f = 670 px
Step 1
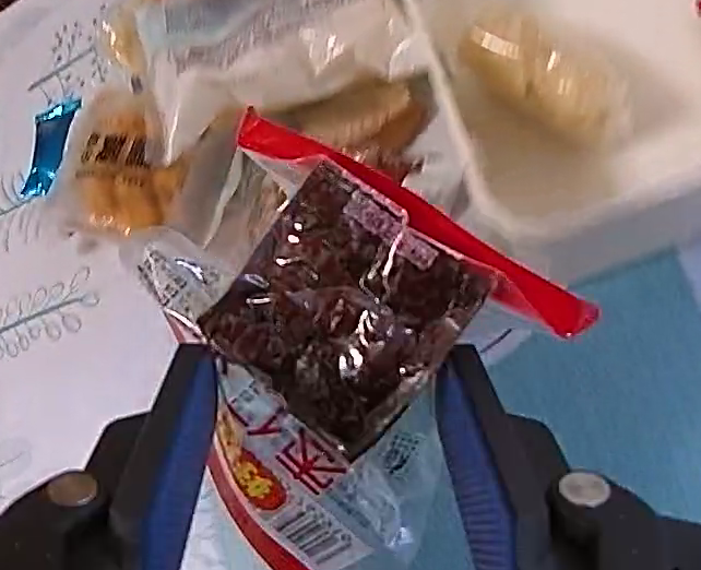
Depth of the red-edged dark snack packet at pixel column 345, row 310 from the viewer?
4.3 inches
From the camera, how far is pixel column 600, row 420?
10.0 inches
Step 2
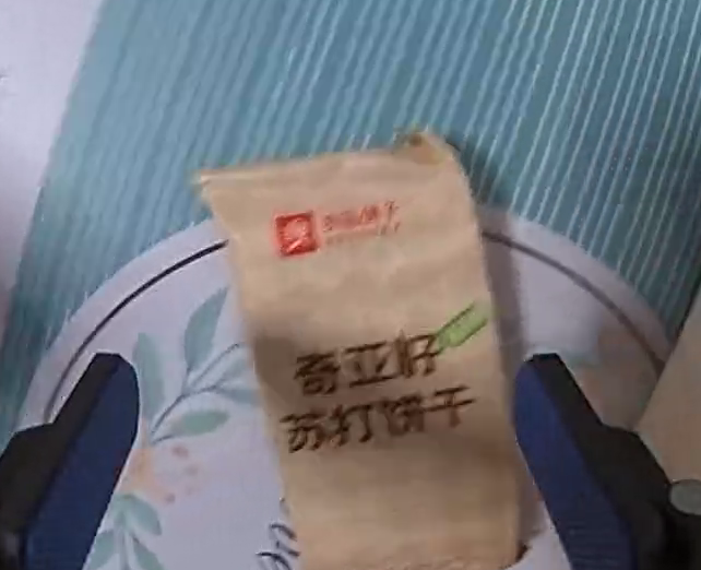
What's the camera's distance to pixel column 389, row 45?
6.7 inches
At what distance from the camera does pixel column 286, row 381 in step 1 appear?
4.3 inches
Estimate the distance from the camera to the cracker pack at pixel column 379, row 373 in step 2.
6.7 inches
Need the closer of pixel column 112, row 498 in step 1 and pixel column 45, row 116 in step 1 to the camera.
pixel column 112, row 498 in step 1
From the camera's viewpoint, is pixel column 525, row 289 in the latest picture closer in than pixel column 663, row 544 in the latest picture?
no
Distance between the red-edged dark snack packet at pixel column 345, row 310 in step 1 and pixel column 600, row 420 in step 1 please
7.2 inches
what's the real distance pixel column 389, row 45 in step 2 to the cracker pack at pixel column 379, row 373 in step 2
3.4 inches
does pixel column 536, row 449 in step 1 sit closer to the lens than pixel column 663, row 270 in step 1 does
yes
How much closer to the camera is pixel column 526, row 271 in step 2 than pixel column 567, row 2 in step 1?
5.0 inches
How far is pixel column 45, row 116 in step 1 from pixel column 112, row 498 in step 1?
15.4 inches
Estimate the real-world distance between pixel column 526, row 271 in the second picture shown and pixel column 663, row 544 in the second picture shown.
4.5 inches
